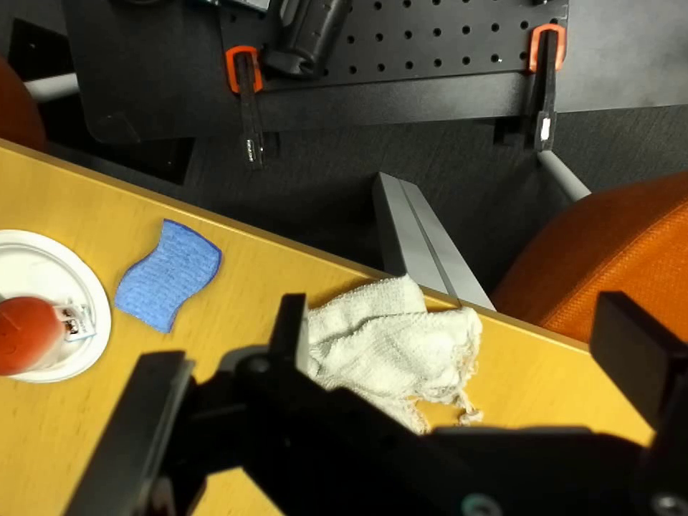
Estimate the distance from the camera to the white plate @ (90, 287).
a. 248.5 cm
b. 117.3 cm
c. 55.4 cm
c

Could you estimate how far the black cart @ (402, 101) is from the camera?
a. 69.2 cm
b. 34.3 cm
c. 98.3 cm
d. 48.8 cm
d

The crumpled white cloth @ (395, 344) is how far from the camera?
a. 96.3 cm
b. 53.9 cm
b

